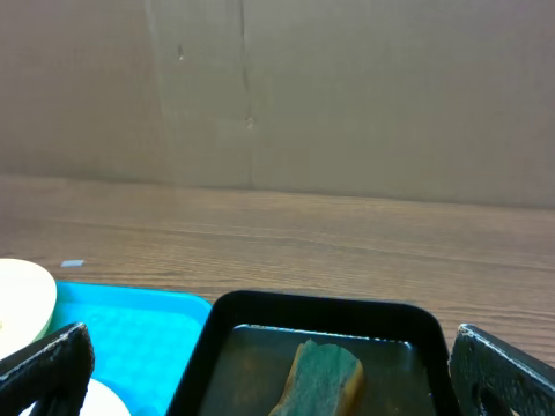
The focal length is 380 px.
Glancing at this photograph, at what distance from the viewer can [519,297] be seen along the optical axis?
390 mm

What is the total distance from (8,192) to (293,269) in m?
0.551

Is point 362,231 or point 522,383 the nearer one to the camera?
point 522,383

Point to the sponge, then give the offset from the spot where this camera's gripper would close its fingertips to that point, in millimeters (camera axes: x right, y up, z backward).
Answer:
[322,372], offset (33, -81, -169)

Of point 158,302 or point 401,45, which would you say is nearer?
point 158,302

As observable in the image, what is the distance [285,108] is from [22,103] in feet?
1.595

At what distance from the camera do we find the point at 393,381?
29.4 centimetres

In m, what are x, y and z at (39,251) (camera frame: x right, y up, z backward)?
(-0.309, -0.056, -0.478)

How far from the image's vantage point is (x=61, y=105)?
65.0 centimetres

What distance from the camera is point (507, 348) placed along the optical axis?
3.08 inches

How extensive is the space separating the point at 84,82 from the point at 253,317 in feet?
1.688

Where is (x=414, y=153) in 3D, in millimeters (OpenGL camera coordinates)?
(205, 82, -565)

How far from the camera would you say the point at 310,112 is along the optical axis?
1.863 ft

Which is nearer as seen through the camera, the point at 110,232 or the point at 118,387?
the point at 118,387

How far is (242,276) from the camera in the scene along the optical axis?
1.396ft

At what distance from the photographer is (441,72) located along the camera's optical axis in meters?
0.507

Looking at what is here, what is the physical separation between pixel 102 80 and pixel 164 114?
0.118m

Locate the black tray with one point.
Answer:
(249, 311)

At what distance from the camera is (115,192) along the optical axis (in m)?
0.647
